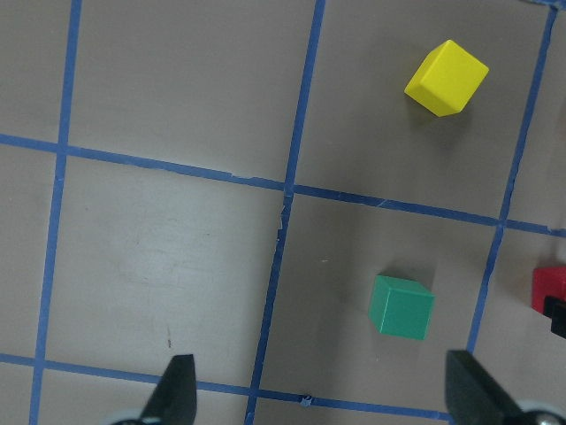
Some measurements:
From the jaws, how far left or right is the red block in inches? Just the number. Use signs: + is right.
+10.8

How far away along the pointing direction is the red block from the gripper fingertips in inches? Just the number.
11.3

